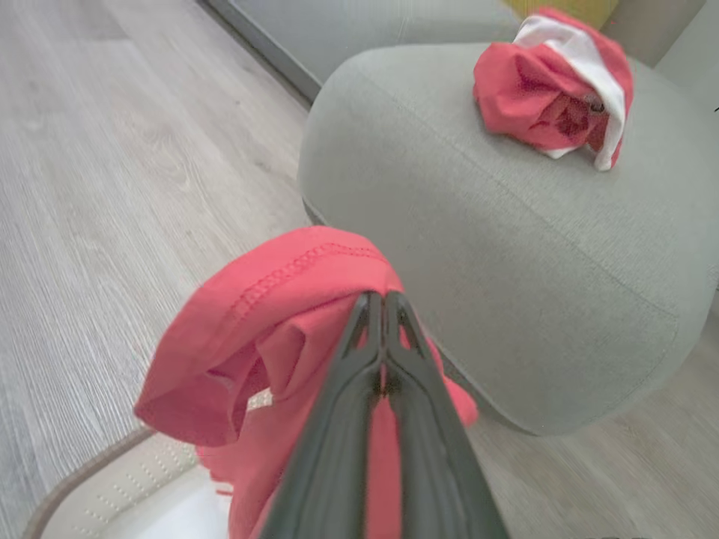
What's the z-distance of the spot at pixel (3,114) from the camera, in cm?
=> 71.4 centimetres
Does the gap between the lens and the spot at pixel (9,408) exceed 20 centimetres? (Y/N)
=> Y
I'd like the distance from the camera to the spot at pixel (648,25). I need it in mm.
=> 961 millimetres
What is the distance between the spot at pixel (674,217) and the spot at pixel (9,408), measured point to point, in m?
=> 0.795 metres
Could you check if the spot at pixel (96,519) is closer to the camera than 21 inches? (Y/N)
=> Y
